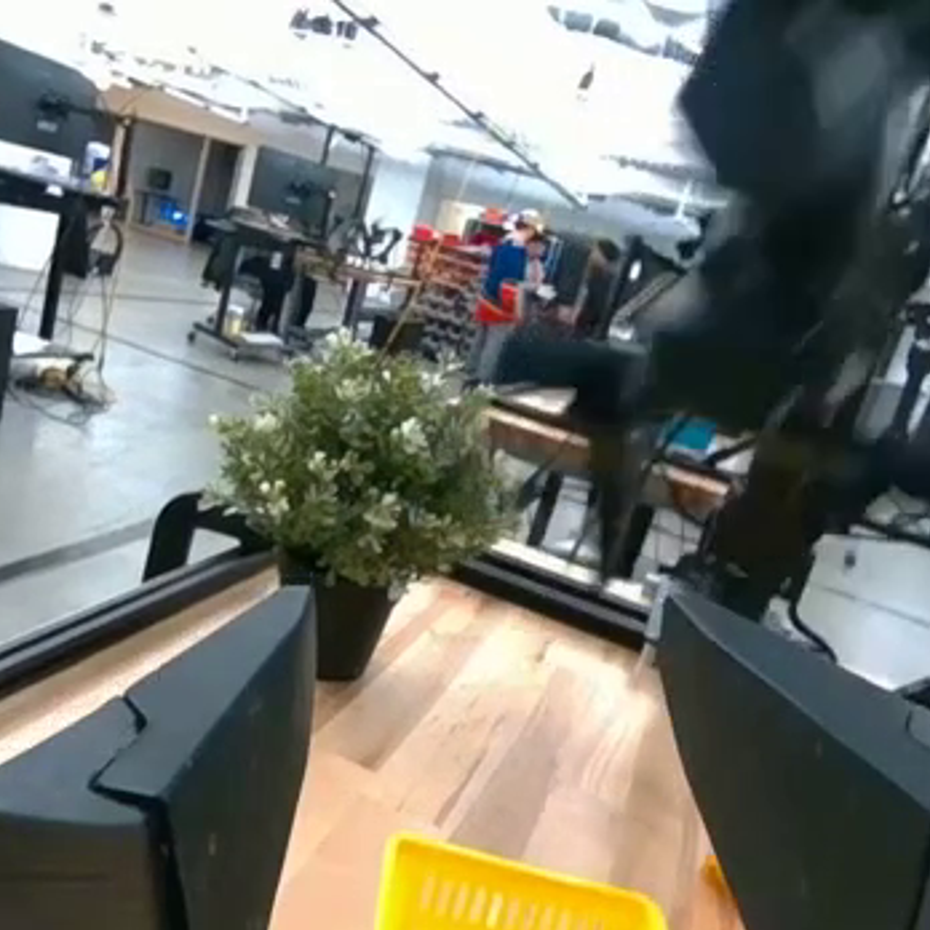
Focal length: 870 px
L/R offset to the plant @ 359,482 from the tips? -> 4.8cm left to line up with the plant @ 359,482.
Guess how far the plant @ 359,482 is from the lens. -> That's 49.8cm.
From the hand camera, give the basket @ 474,907's vertical offset from the gripper centerline. -> Move 21.8cm down.
